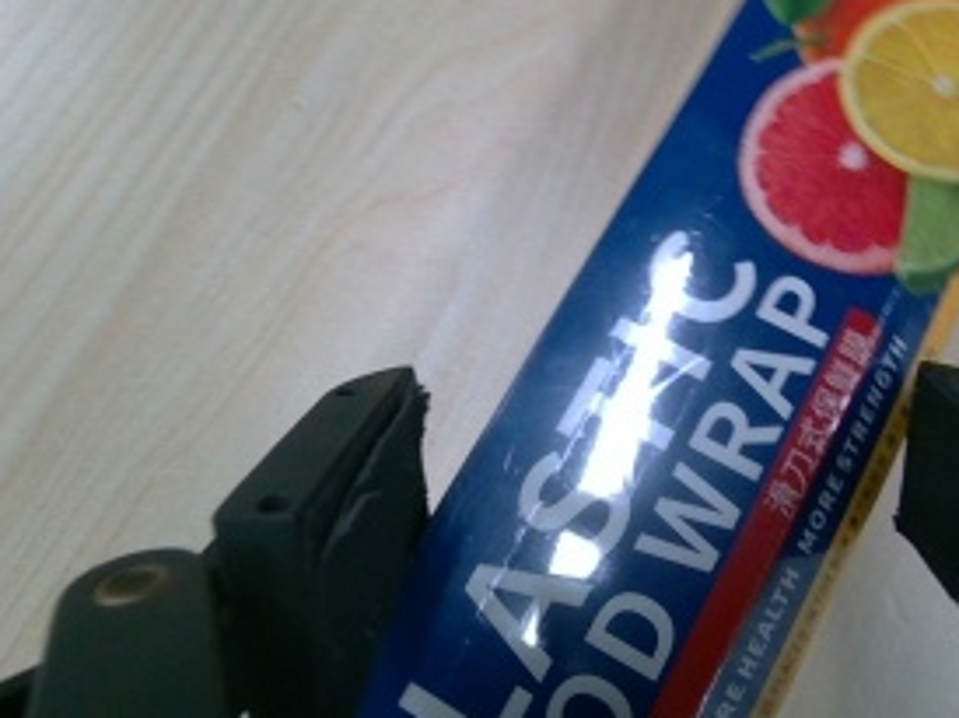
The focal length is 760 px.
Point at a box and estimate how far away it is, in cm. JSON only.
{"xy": [659, 495], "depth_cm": 8.8}
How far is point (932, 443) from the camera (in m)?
0.089
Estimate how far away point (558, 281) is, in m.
0.159
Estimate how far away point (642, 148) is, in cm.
16.7
